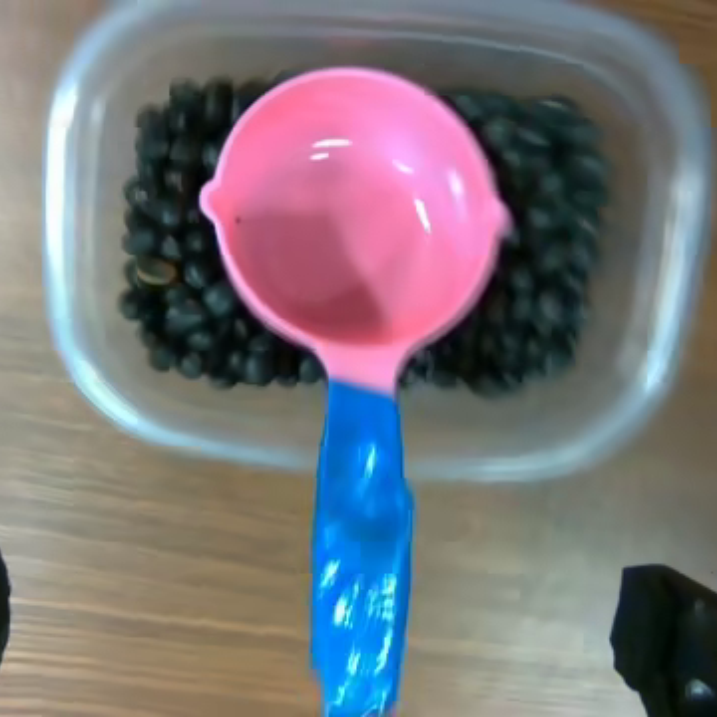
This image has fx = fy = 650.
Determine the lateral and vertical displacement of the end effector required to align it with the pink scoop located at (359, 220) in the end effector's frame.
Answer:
Shift 10 millimetres right and 31 millimetres up.
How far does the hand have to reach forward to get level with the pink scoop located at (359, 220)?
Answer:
It's 109 millimetres.
